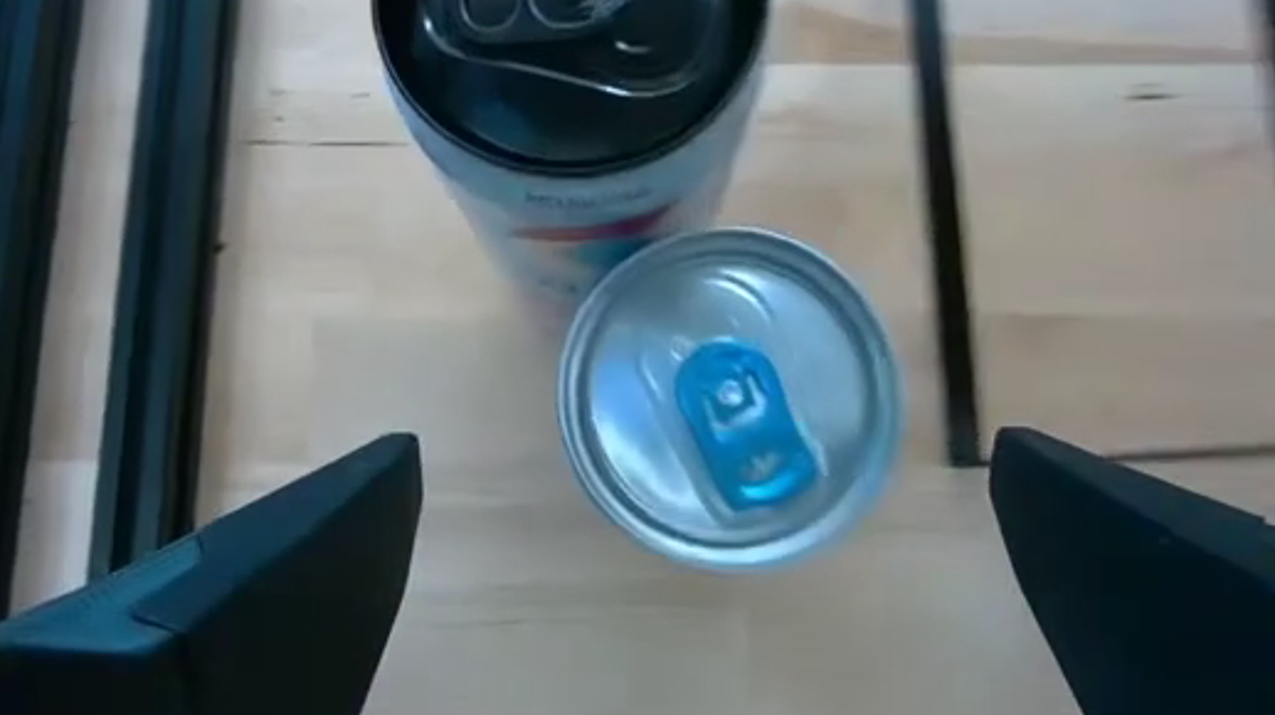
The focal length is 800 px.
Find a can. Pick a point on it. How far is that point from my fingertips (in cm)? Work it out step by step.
Where the fingertips would meet: pixel (705, 474), depth ≈ 11.0 cm
Can: pixel (728, 393), depth ≈ 12.1 cm
Ahead = object depth - fingertip depth = 12.1 - 11.0 = 1.1 cm
Right of the fingertips ≈ 0.5 cm
Down from the fingertips ≈ -1.0 cm
Distance = √(ahead² + right² + down²) = √(1.1² + 0.5² + (-1.0)²) = 1.6 cm
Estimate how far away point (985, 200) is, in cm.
26.5
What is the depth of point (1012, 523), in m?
0.101
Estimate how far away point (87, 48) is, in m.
0.274
